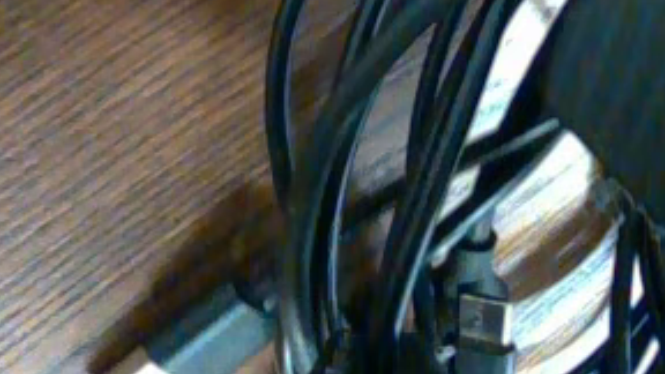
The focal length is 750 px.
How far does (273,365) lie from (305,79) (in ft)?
0.17

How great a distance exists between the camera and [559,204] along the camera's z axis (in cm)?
14.6

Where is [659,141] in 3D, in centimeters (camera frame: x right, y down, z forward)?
(3.6, -0.5, 8.0)

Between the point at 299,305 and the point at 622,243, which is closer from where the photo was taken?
the point at 299,305

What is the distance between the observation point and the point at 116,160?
10.6 cm

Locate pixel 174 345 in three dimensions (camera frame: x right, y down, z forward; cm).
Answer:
(-2.3, 2.3, 11.7)

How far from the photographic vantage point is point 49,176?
0.337 feet

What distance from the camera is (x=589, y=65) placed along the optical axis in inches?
3.38

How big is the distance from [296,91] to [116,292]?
0.04 metres

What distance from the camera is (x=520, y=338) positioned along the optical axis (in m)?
0.16

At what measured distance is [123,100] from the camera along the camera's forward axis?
0.10 metres

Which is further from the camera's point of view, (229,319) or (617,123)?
(229,319)

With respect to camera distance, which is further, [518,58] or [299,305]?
[518,58]

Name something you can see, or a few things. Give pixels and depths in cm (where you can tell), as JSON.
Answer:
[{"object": "USB plug", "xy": [174, 368], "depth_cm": 11.8}, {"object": "cables", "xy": [416, 86]}]

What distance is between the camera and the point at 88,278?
4.38 inches

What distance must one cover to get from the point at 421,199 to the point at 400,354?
0.02 meters

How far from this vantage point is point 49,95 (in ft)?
0.32
